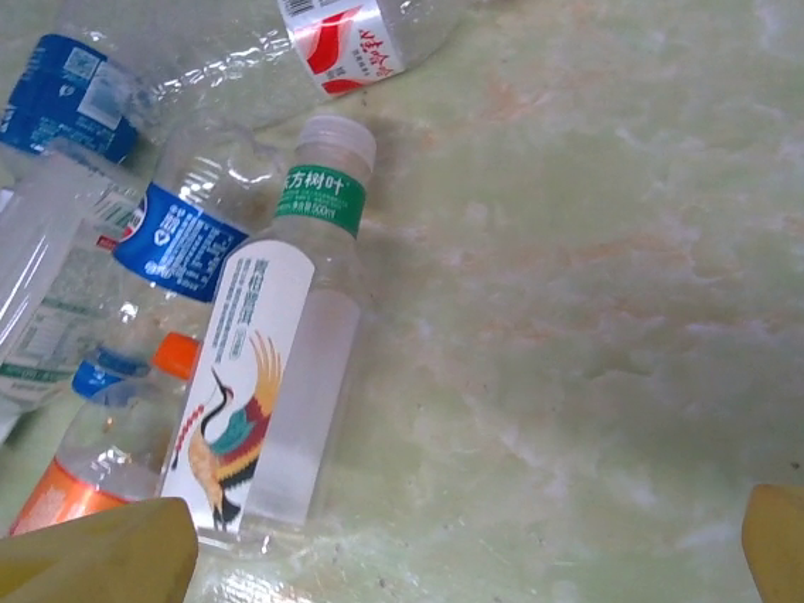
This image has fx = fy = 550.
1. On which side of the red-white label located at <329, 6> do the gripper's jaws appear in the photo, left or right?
right
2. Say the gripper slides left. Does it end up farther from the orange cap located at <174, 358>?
no
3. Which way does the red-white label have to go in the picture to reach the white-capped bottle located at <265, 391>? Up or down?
down
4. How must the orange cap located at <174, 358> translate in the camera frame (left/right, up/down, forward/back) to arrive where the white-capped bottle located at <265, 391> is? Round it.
right: 6 centimeters, down: 1 centimeter and back: 4 centimeters
